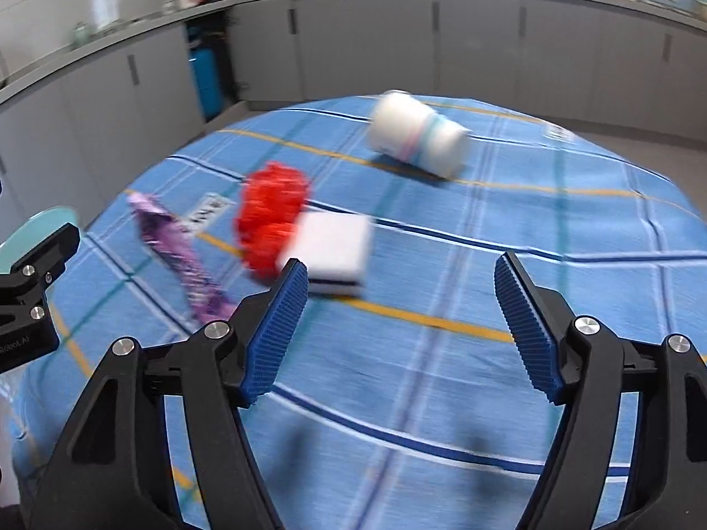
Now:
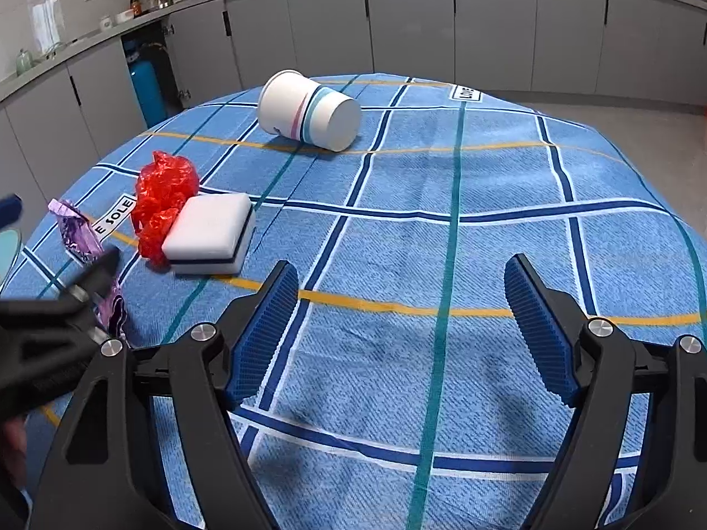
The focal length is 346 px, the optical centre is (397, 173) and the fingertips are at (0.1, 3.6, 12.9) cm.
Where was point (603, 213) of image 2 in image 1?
[685, 264]
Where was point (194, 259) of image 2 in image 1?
[316, 279]
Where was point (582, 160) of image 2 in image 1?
[666, 213]
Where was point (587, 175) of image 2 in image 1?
[671, 227]
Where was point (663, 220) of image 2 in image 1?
out of view
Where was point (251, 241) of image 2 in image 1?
[371, 263]
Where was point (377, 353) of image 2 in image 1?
[509, 379]
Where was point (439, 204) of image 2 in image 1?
[549, 243]
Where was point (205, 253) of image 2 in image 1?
[330, 273]
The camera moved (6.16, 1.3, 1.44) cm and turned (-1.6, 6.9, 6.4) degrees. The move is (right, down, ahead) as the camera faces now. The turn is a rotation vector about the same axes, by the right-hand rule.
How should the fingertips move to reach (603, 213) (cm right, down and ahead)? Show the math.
In image 1: (685, 264)
Lens distortion: too large to triangulate
Depth by eye ≈ 19.4 cm
Right of the camera ≈ 13.4 cm
Down from the camera ≈ 2.6 cm
Offset = (right, down, depth) - fingertips = (13.4, 2.6, 19.4) - (0.1, 3.6, 12.9) = (13.3, -1.0, 6.5) cm
Between the fingers? no
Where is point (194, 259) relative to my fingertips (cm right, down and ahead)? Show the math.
In image 1: (316, 279)
Lens distortion: too large to triangulate
Depth by eye ≈ 18.9 cm
Right of the camera ≈ -13.1 cm
Down from the camera ≈ 5.6 cm
Offset = (right, down, depth) - fingertips = (-13.1, 5.6, 18.9) - (0.1, 3.6, 12.9) = (-13.2, 2.0, 6.0) cm
Between the fingers? no
